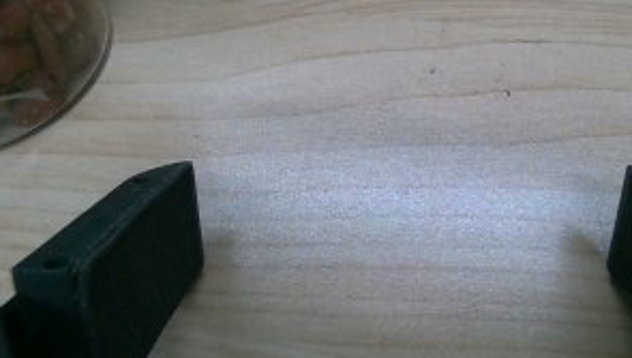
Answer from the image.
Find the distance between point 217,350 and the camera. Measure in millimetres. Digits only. 130
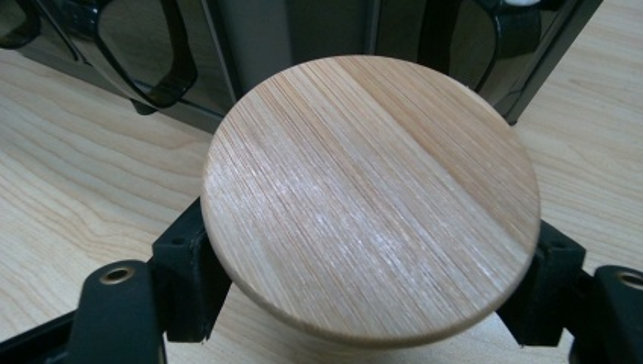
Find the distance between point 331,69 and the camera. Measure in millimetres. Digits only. 83
